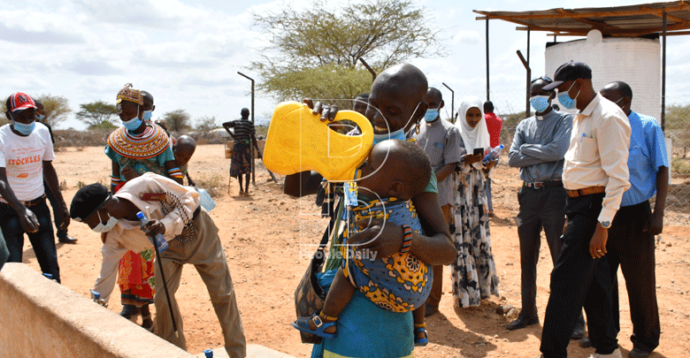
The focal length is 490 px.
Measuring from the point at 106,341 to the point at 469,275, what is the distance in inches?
125

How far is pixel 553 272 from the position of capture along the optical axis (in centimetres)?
322

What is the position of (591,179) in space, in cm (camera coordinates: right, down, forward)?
(152, 0, 302)

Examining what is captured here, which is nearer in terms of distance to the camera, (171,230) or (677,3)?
(171,230)

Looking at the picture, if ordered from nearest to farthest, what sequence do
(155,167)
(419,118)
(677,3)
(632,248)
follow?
1. (419,118)
2. (632,248)
3. (155,167)
4. (677,3)

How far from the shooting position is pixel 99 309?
2.52m

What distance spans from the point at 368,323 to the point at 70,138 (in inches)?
1134

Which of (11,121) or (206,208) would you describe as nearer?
(206,208)

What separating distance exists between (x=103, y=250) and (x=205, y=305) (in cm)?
169

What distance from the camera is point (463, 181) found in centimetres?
459

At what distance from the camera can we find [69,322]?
237 cm

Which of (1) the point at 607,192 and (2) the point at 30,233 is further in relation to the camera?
(2) the point at 30,233

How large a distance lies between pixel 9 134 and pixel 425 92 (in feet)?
13.5

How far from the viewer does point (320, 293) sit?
5.97 ft

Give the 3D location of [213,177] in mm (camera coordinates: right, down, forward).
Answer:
(-3280, -44, 12227)

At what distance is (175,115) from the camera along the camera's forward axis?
3934cm

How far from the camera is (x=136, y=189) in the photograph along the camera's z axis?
126 inches

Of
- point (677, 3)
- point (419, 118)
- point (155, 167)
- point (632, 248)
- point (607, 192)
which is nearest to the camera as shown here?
point (419, 118)

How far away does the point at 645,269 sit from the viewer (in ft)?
11.2

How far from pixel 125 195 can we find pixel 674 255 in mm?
6131

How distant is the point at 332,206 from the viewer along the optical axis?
215 cm

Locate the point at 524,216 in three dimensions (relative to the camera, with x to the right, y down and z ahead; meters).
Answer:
(1.50, 0.31, 4.09)

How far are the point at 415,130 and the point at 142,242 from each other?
2223 millimetres
